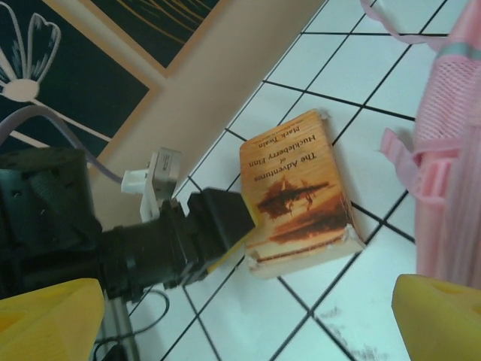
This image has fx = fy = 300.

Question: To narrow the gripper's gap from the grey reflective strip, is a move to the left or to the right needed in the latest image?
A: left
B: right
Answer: B

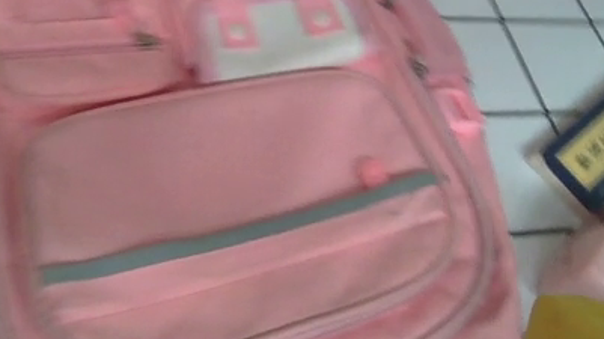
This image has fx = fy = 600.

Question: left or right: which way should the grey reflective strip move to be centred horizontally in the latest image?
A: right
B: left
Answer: A

